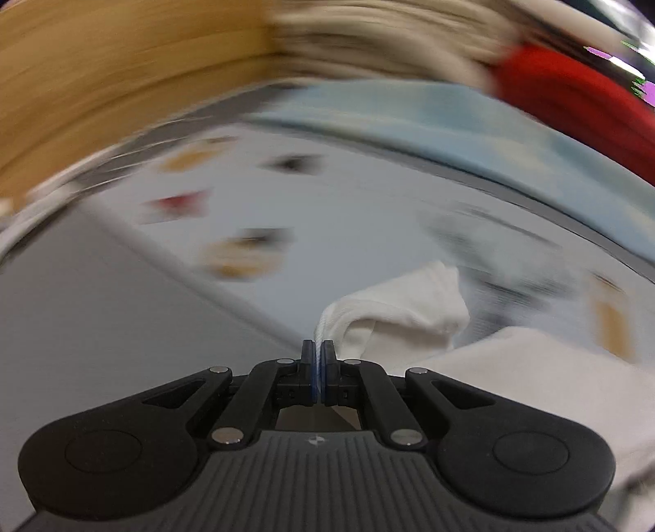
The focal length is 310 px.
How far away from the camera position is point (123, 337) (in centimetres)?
18.7

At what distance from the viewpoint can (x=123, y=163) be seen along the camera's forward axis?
40.5cm

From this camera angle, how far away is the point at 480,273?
0.230 meters

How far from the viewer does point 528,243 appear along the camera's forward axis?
0.848 ft

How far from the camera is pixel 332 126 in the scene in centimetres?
44.1

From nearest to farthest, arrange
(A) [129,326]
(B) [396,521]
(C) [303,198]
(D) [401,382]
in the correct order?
(B) [396,521]
(D) [401,382]
(A) [129,326]
(C) [303,198]

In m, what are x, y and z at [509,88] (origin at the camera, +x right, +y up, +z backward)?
(0.377, 0.371, -0.434)

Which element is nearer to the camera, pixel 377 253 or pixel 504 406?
pixel 504 406

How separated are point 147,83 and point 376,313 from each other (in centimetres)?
71.7

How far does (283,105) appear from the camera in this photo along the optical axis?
0.514m

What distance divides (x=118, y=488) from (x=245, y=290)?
0.185 meters

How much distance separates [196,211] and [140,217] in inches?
2.78

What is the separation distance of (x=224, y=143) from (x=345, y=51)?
0.405 meters

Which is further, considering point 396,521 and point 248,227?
point 248,227

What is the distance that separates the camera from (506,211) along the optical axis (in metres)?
0.296

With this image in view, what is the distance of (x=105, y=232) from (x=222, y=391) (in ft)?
0.953

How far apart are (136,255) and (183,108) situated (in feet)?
1.896

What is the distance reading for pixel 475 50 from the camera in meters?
0.445

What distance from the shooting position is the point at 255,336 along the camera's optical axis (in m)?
0.193

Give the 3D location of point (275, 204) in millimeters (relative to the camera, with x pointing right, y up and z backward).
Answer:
(-44, 70, -296)

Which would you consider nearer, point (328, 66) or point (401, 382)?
point (401, 382)

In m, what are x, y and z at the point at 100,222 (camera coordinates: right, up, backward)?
(-0.257, 0.061, -0.287)

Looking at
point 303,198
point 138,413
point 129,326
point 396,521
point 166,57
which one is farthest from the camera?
point 166,57
